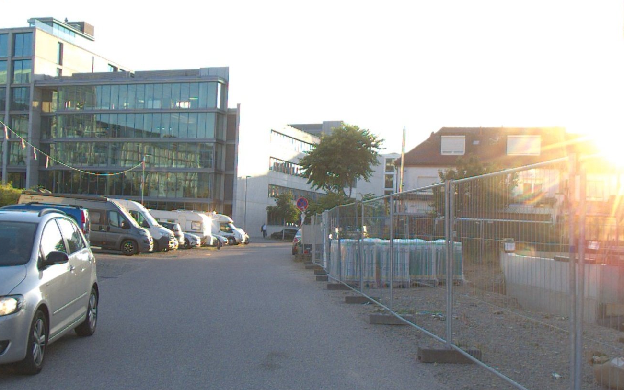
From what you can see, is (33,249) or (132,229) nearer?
(33,249)

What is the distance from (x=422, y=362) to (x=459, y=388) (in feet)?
4.33

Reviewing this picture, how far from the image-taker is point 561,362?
8.88 metres

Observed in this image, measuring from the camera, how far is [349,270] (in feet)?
65.1

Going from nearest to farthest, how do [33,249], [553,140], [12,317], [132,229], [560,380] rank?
[12,317], [560,380], [33,249], [132,229], [553,140]

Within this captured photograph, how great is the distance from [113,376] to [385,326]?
539 centimetres

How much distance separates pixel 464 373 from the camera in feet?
26.8

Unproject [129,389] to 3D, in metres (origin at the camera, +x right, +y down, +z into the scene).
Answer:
(-1.68, 1.70, 6.99)

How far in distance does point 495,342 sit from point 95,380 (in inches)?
215

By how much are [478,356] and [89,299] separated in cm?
478

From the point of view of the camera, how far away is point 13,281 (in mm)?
7375

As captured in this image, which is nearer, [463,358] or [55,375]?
[55,375]

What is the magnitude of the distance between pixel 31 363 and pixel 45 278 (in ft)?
2.79

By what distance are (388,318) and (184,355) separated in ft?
14.6

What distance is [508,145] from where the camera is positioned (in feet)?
181

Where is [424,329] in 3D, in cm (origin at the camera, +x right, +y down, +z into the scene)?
(166, 190, 1150)

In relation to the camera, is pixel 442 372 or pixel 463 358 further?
pixel 463 358

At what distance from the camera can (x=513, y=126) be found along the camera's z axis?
2295 inches

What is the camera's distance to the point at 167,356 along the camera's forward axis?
28.6 ft

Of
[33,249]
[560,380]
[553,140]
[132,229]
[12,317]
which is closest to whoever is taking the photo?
[12,317]

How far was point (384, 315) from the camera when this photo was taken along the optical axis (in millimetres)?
12222

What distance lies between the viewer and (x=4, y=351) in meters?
7.14

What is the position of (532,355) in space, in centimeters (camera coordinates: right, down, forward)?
(264, 184, 937)
